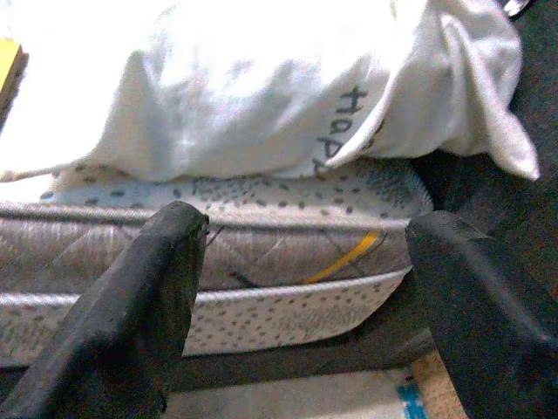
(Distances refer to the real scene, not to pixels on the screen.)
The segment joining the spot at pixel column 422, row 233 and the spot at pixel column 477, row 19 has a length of 19.7 cm.
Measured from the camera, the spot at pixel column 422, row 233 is 9.3 cm away.
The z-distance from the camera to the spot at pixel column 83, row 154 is 20.3 cm.
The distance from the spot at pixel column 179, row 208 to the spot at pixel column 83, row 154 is 14.4 cm.
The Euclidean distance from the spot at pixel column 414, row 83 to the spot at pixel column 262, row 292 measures 19.9 cm.
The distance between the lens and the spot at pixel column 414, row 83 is 22.0 cm.
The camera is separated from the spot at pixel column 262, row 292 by 30.4 cm.
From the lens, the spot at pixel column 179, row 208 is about 9.3 cm away.
